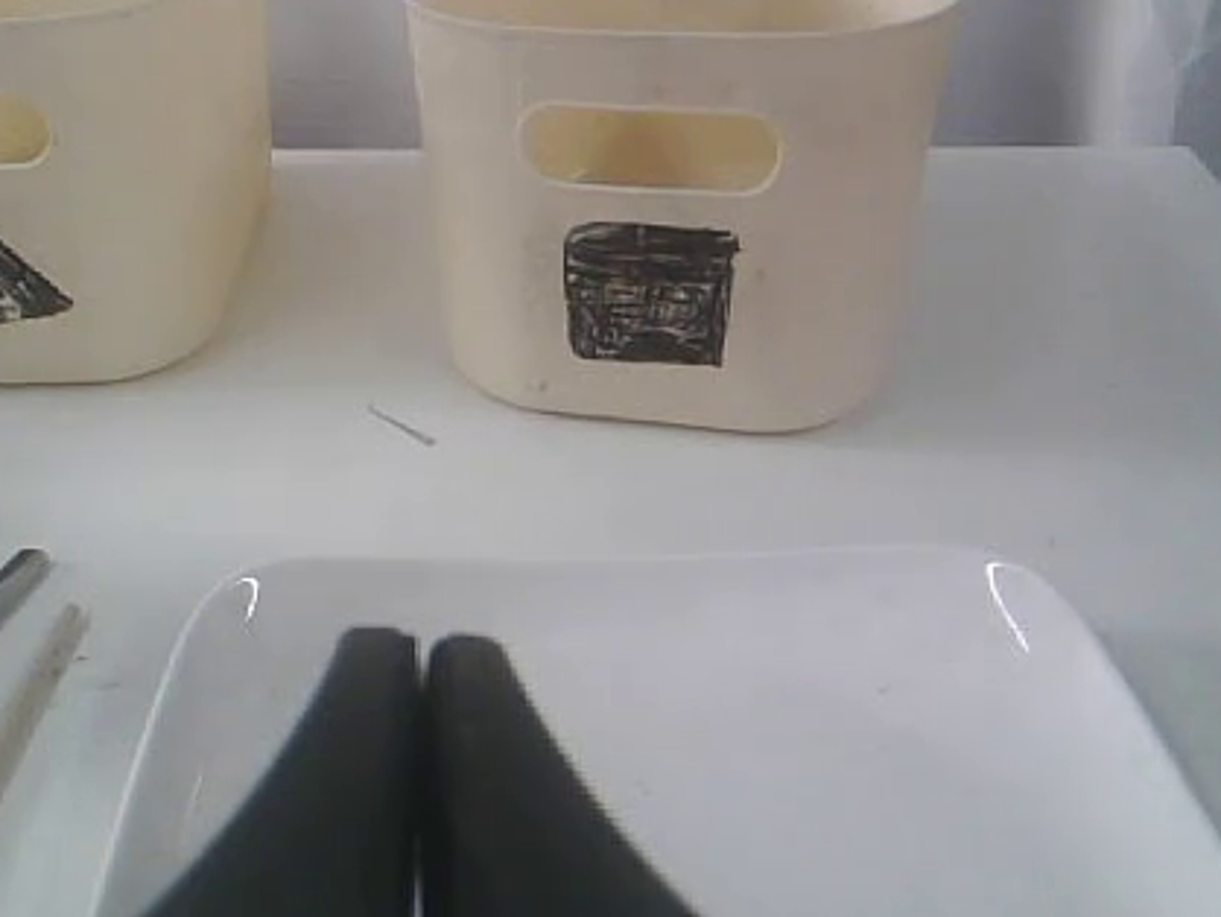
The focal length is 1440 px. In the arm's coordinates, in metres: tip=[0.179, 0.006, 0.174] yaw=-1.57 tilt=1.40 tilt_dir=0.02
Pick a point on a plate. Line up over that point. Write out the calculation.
Plate: pixel (804, 813)
Spot straight below the gripper: below the image
Offset right in the image ≈ 0.080 m
Offset up in the image ≈ 0.163 m
Image right, in the arm's axes = (cos(yaw), sin(yaw)) = (cos(-1.57), sin(-1.57)) = (0.001, -1.000)
Image up, in the arm's axes = (-sin(yaw), cos(yaw)) = (1.000, 0.001)
Move = offset right * image right + offset up * image up = 0.080 * (0.001, -1.000) + 0.163 * (1.000, 0.001) = (0.163, -0.080) m
Goal = tip + move = (0.179, 0.006) + (0.163, -0.080) = (0.342, -0.074) m
Distance to move = sqrt(0.163^2 + (-0.080)^2) = 0.182 m
Lined up before moving (within 0.02 m)? 0.182 >= 0.02, so no
